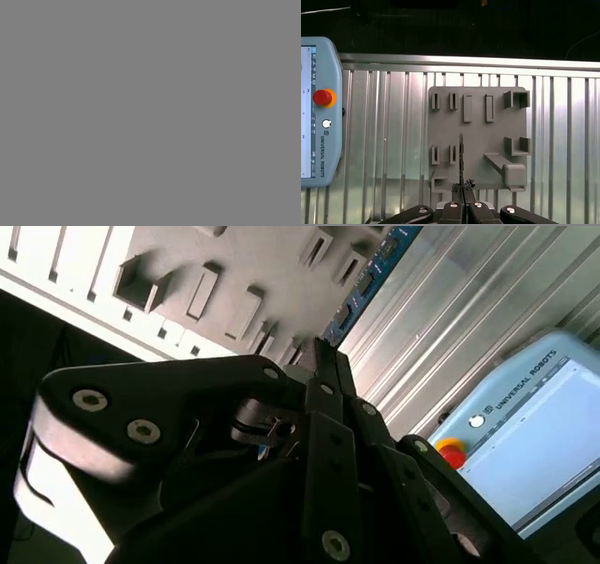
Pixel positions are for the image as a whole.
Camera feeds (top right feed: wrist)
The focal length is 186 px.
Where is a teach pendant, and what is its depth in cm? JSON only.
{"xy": [320, 112], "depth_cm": 35.6}
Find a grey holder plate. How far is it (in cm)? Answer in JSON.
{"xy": [478, 135], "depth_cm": 39.1}
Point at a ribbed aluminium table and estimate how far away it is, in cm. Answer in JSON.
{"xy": [572, 140], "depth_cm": 40.1}
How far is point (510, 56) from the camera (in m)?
1.219
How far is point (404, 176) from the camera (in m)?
0.391
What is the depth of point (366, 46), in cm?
119.2
